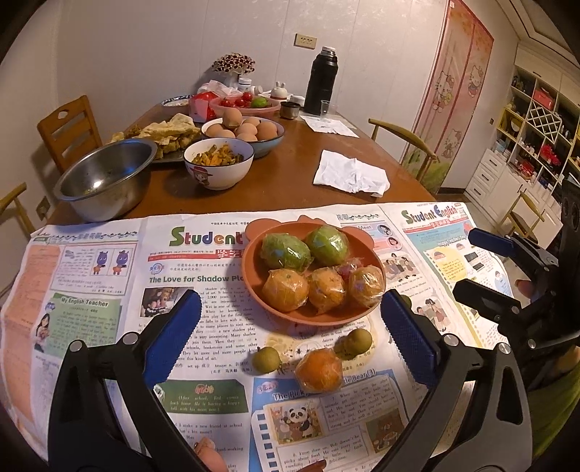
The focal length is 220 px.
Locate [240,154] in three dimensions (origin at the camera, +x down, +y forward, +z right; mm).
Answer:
(-135, 370, -87)

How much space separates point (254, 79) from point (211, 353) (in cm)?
116.7

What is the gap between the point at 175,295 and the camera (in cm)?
20.2

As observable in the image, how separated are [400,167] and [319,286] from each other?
1.686 ft

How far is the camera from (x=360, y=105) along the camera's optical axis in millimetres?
1200

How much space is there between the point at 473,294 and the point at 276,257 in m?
0.178

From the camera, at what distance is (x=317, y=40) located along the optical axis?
2.779 ft

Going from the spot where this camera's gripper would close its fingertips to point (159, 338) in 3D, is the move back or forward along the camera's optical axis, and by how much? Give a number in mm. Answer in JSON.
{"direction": "back", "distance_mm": 64}

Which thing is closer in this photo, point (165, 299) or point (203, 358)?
point (203, 358)

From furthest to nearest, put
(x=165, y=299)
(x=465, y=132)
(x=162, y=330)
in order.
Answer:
(x=465, y=132) → (x=165, y=299) → (x=162, y=330)

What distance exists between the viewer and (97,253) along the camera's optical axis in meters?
0.212

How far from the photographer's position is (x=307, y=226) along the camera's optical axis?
277 mm

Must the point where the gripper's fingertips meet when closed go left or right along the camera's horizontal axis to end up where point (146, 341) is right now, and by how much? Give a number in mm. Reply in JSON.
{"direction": "left", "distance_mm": 52}

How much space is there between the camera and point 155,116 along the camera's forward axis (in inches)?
24.09

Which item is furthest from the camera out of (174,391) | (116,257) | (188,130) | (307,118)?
(307,118)

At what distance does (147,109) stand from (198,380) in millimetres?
1201

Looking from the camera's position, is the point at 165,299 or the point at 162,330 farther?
the point at 165,299

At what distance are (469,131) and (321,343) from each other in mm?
2603

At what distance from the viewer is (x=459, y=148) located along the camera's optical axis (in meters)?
1.723

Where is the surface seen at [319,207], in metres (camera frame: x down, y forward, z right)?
(-0.039, 0.352, 0.047)

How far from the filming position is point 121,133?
1.274ft

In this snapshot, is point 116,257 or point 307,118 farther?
point 307,118

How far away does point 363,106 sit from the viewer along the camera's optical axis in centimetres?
121.2

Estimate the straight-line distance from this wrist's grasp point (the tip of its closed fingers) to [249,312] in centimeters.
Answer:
9.5

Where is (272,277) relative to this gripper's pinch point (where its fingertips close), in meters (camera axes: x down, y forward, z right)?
(0.005, 0.061, -0.014)

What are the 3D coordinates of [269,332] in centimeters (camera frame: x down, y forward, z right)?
(9.4, 19.3, -1.9)

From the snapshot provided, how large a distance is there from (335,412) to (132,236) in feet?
1.003
